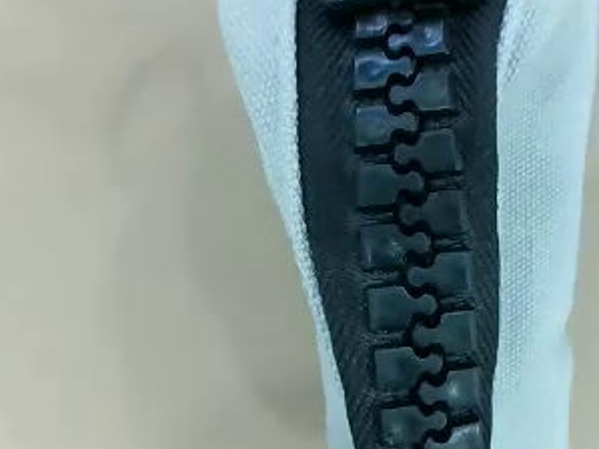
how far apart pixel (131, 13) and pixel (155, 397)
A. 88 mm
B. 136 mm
B. 136 mm

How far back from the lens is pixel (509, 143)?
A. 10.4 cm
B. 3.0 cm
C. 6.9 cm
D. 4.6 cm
A. 10.4 cm

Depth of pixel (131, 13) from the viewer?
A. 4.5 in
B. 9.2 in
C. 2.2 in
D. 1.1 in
B. 9.2 in

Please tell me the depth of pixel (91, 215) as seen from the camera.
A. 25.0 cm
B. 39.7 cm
A. 25.0 cm

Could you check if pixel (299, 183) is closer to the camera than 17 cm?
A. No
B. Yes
B. Yes

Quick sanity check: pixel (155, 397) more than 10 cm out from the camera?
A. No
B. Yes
B. Yes

